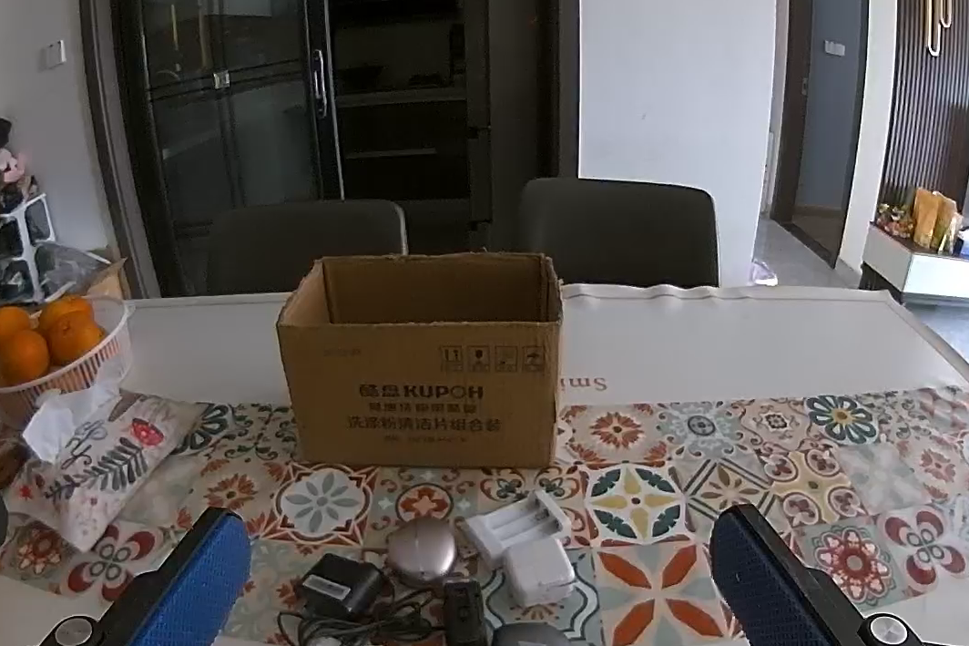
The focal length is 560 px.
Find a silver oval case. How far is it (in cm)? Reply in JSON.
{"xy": [422, 552], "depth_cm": 39.4}
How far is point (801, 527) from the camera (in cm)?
41.5
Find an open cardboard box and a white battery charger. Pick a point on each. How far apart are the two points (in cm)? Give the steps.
Open cardboard box: at (423, 393), depth ≈ 46.9 cm
White battery charger: at (517, 519), depth ≈ 44.3 cm
Offset in the image plane ≈ 12.9 cm
Depth offset = 46.9 - 44.3 = 2.6 cm
Distance = √(offset in the image plane² + depth offset²) = √(12.9² + 2.6²) = 13.2 cm
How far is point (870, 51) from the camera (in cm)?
205.8
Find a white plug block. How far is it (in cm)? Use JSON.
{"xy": [538, 570], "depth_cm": 37.5}
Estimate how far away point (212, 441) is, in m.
0.55
